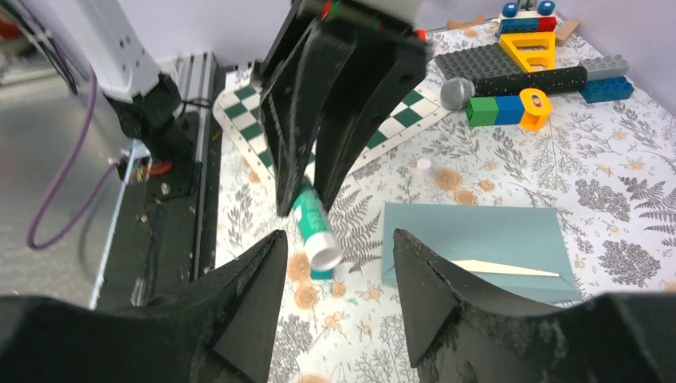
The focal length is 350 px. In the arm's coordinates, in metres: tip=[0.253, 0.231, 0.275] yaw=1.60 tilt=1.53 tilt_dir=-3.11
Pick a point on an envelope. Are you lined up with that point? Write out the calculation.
Envelope: at (498, 234)
Spot straight below the gripper: (372, 368)
Offset right in the picture ~ 0.167 m
Offset up in the picture ~ 0.150 m
Picture right, in the arm's axes = (cos(yaw), sin(yaw)) = (cos(1.60), sin(1.60)) = (-0.029, 1.000)
Picture up, in the arm's axes = (-sin(yaw), cos(yaw)) = (-1.000, -0.029)
Move = offset right * picture right + offset up * picture up = 0.167 * (-0.029, 1.000) + 0.150 * (-1.000, -0.029) = (-0.155, 0.163) m
Goal = tip + move = (0.253, 0.231) + (-0.155, 0.163) = (0.098, 0.394) m
Distance to move = sqrt((-0.155)**2 + 0.163**2) = 0.225 m
Lined up (within 0.02 m)? 0.225 >= 0.02, so no
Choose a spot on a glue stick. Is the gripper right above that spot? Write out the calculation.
Glue stick: at (322, 249)
Spot straight below the gripper: (372, 368)
Offset right in the picture ~ -0.014 m
Offset up in the picture ~ 0.015 m
Picture right, in the arm's axes = (cos(yaw), sin(yaw)) = (cos(1.60), sin(1.60)) = (-0.029, 1.000)
Picture up, in the arm's axes = (-sin(yaw), cos(yaw)) = (-1.000, -0.029)
Move = offset right * picture right + offset up * picture up = -0.014 * (-0.029, 1.000) + 0.015 * (-1.000, -0.029) = (-0.015, -0.014) m
Goal = tip + move = (0.253, 0.231) + (-0.015, -0.014) = (0.238, 0.217) m
Distance to move = sqrt((-0.015)**2 + (-0.014)**2) = 0.021 m
Lined up (within 0.02 m)? 0.021 >= 0.02, so no
